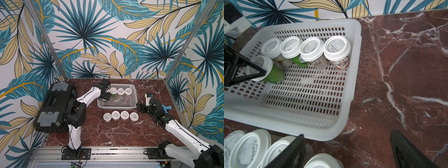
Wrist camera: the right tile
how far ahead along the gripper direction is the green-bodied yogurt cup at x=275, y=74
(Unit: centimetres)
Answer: Still 21.0 cm.
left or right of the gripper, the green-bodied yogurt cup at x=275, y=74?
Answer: I'd say left.
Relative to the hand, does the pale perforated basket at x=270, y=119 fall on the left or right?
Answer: Easy: left.
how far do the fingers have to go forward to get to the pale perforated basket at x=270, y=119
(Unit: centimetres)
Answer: 6.4 cm along the approach axis.
